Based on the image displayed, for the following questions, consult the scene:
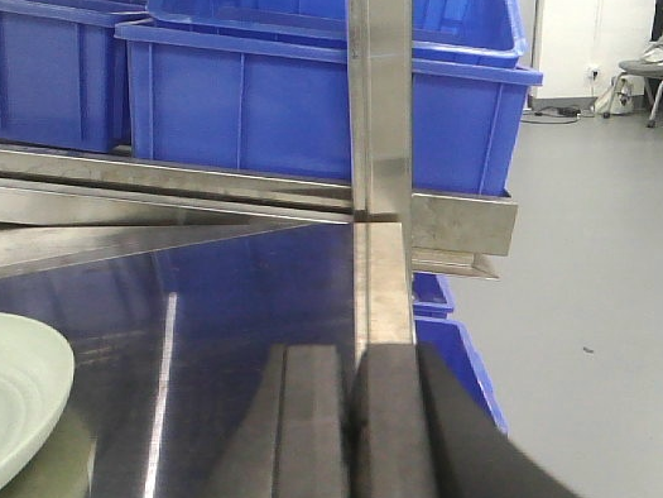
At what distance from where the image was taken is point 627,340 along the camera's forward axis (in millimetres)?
1814

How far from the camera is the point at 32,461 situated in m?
0.34

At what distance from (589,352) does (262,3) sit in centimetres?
135.9

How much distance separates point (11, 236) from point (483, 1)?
66.6 cm

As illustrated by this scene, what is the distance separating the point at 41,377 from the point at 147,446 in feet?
0.29

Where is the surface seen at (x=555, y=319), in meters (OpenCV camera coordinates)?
(0.703, 0.220, 1.965)

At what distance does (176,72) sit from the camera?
0.68 metres

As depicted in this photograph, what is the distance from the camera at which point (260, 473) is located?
0.09m

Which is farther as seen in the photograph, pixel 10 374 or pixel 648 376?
pixel 648 376

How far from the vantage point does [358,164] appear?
2.122ft

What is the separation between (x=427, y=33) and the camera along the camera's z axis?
3.131 ft

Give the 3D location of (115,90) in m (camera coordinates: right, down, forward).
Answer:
(-0.265, -0.195, 0.771)

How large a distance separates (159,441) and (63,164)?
1.453 feet

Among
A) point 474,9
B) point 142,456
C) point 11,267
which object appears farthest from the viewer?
point 474,9

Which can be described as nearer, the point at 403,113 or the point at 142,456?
the point at 142,456

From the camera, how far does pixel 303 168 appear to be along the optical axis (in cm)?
72.3

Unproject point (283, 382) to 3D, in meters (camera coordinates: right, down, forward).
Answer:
(-0.008, 0.022, 0.105)

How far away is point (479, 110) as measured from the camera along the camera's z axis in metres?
0.69

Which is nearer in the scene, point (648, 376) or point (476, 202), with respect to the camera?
point (476, 202)

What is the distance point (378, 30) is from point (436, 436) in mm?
554

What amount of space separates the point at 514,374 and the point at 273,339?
1391 millimetres

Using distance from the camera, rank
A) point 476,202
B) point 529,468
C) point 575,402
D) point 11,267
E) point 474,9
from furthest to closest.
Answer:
point 575,402, point 474,9, point 476,202, point 11,267, point 529,468

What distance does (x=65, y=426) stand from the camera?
1.208 ft
